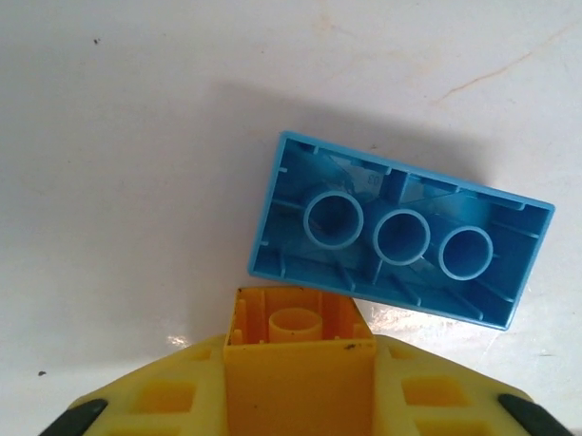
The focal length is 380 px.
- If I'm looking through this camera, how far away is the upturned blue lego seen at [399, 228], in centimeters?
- 8.7 cm
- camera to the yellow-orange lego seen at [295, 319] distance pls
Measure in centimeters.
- 9.0 cm
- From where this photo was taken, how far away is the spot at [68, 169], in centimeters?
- 9.6 cm
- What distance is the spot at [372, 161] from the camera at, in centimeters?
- 7.8 cm
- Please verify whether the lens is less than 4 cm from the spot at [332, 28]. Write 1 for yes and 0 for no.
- 0
